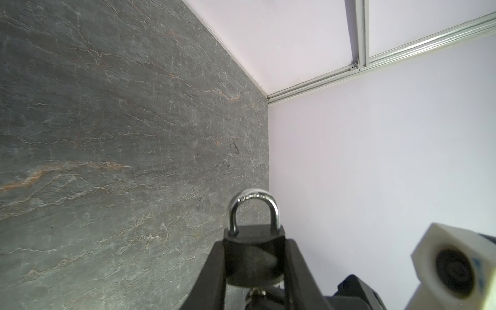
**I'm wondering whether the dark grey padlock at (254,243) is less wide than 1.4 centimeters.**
Nope.

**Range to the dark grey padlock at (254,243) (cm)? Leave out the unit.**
8.4

